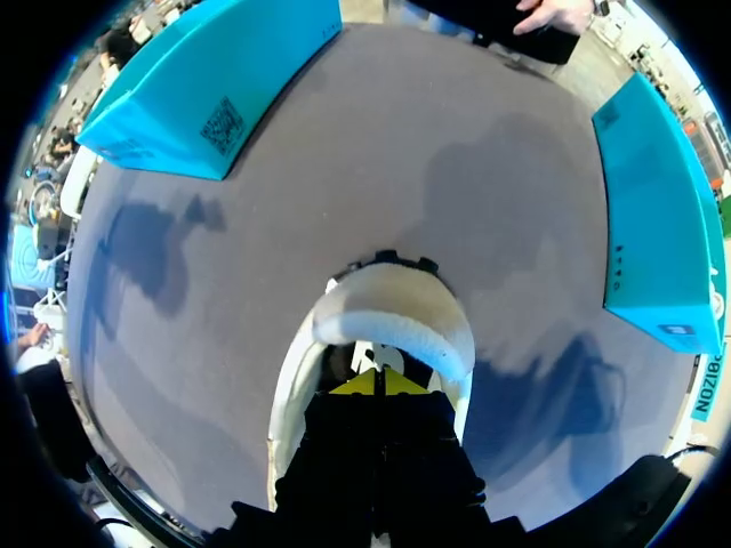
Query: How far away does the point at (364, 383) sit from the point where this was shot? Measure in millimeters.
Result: 95 millimeters.
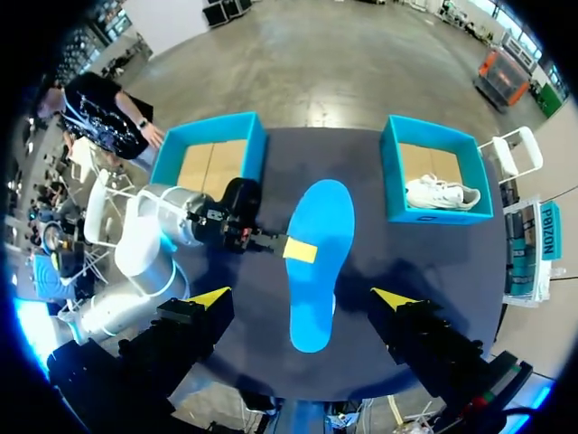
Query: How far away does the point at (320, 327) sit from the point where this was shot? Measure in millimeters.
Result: 234 millimeters.
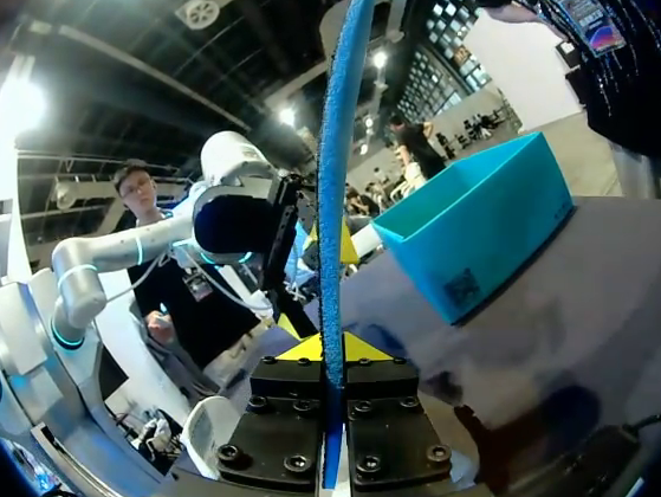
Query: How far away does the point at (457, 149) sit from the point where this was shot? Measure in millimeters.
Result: 6188 millimeters.
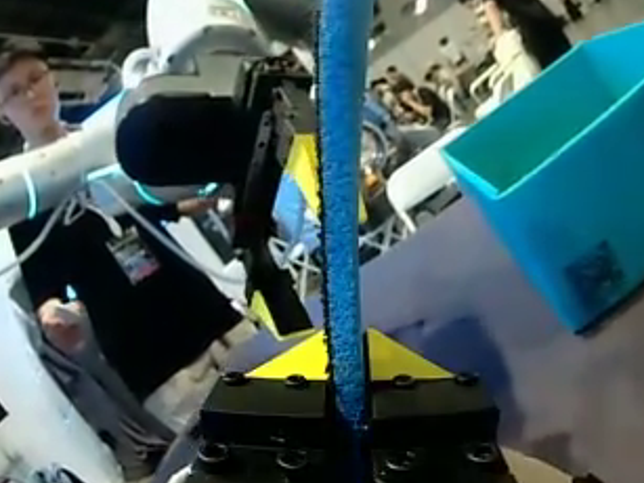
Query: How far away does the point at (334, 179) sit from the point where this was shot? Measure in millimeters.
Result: 70 millimeters.
